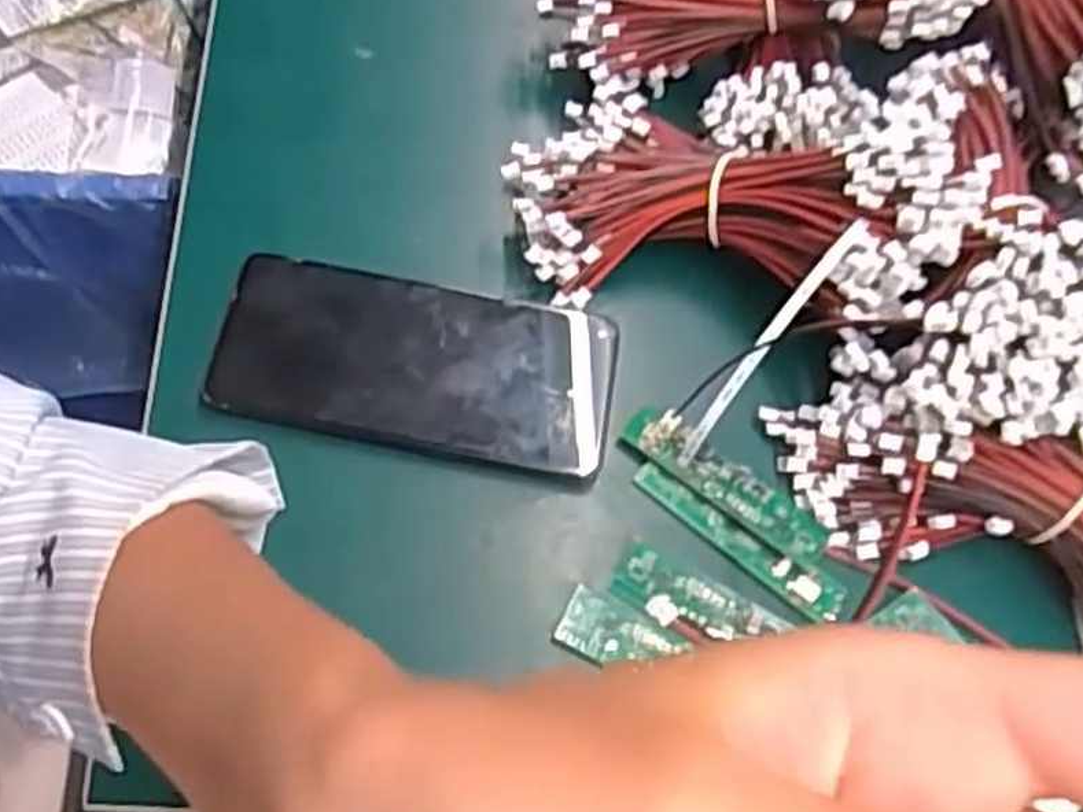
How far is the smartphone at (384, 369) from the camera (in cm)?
40.6
